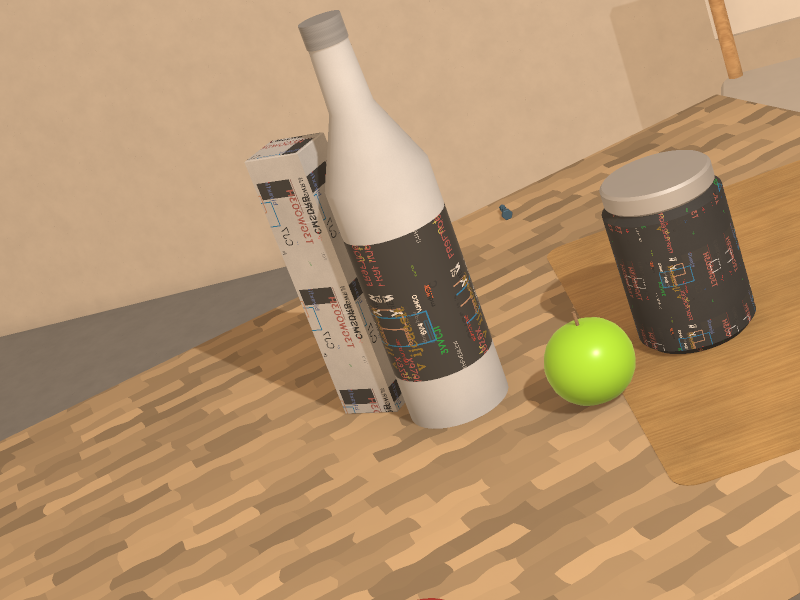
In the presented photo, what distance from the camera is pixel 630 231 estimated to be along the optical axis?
1018 mm

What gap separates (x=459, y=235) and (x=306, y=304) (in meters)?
0.33

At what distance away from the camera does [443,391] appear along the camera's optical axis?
1.06 metres

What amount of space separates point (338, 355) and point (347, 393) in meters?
0.03

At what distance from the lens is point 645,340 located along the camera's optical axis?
42.02 inches

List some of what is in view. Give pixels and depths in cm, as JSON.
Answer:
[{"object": "bottle", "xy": [402, 245], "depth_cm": 101.9}]

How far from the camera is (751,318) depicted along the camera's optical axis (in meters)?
1.05

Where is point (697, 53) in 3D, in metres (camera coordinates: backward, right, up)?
(-3.678, 0.732, 0.606)

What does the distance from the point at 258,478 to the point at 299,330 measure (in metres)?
0.26

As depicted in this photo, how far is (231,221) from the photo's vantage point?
4132 millimetres

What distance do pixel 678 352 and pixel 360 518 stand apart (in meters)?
0.25

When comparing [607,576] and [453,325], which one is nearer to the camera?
[607,576]

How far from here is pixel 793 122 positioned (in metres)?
1.39

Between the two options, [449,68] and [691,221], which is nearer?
[691,221]

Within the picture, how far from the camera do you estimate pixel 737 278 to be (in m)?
1.04

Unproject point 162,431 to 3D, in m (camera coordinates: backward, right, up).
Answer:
(-1.238, -0.197, -0.109)

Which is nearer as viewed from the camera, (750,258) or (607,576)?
(607,576)

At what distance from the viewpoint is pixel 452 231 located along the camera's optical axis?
41.28 inches
